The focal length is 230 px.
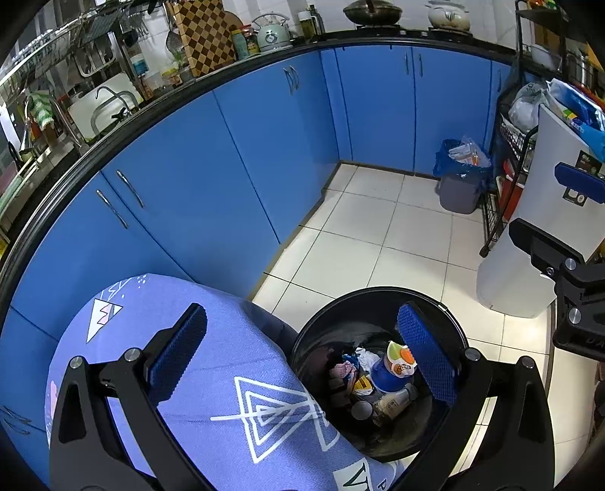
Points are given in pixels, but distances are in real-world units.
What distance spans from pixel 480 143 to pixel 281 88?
0.95m

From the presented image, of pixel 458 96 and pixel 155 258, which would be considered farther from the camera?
pixel 458 96

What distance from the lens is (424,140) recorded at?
3.242 ft

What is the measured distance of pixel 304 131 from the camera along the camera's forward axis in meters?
0.94

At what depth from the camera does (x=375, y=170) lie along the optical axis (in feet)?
4.28

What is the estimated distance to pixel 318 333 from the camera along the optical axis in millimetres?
304

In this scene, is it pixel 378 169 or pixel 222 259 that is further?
pixel 378 169

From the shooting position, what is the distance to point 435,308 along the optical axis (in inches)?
9.65

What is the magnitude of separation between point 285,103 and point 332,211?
57.7cm

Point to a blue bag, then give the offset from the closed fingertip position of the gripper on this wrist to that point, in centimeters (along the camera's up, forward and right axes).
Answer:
(449, 165), offset (37.5, 69.9, 64.6)

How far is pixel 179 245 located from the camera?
56.7 cm

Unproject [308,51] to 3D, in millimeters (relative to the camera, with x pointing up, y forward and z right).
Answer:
(875, 795, 32)

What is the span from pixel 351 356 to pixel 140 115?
2.291ft

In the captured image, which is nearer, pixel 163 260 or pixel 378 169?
pixel 163 260

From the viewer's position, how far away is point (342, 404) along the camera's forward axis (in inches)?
14.07

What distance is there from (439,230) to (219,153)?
3.115ft

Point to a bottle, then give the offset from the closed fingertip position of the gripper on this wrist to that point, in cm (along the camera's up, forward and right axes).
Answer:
(393, 402), offset (-26.4, 20.6, 17.2)

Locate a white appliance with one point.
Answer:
(542,195)

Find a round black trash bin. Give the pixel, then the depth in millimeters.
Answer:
(452, 325), 224 millimeters

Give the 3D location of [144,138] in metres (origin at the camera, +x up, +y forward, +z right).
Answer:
(0.236, 0.399, -0.355)

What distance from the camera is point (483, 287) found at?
669 mm

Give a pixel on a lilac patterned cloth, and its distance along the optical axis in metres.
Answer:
(212, 363), 0.196 metres
